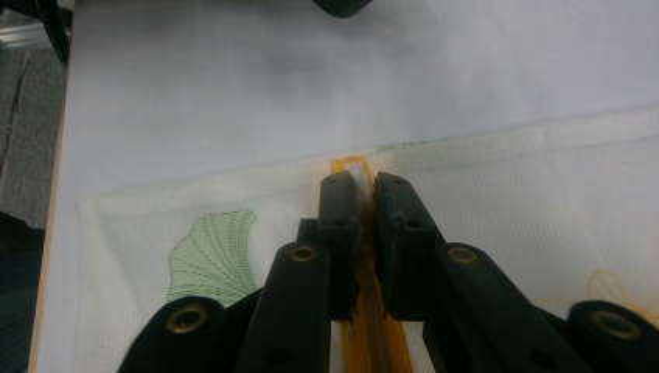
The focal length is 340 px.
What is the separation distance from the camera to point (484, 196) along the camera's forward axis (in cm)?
12.5

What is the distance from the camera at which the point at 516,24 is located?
148mm

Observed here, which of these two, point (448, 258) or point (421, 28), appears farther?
point (421, 28)

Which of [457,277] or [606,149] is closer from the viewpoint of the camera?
[457,277]

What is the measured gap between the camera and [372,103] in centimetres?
14.2

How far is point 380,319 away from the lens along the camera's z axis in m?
0.089

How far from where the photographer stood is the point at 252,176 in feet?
0.434

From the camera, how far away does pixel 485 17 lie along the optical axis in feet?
0.492

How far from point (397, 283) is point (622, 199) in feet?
0.338

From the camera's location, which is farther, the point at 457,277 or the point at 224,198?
the point at 224,198

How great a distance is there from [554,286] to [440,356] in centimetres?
7.1

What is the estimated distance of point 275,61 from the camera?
146mm

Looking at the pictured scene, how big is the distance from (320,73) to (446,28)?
6.0 centimetres

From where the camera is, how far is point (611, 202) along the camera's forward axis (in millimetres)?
121

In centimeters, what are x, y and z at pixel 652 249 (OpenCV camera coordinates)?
(10.9, 2.1, 11.4)

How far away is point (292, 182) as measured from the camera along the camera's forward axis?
5.19 inches

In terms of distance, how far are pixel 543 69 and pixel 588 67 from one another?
0.018m

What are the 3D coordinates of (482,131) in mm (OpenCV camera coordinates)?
(61, -22, 133)

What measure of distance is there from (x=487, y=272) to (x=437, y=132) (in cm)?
8.4

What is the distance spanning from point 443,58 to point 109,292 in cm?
16.1

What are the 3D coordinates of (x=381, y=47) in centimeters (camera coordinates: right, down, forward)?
(2.3, -6.1, 14.8)
